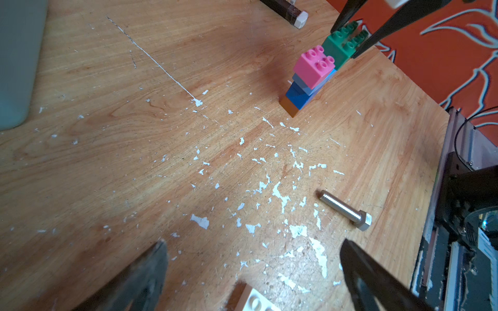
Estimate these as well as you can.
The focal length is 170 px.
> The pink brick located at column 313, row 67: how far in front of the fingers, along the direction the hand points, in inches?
About 6.2 in
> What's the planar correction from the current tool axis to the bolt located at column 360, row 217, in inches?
Right by 5.4 in / down by 3.2 in
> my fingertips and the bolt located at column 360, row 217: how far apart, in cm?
About 18.6 cm
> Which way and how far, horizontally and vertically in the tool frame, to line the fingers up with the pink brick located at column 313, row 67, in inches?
Right by 2.8 in / up by 3.0 in
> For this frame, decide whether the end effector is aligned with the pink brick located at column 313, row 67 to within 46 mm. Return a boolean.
False
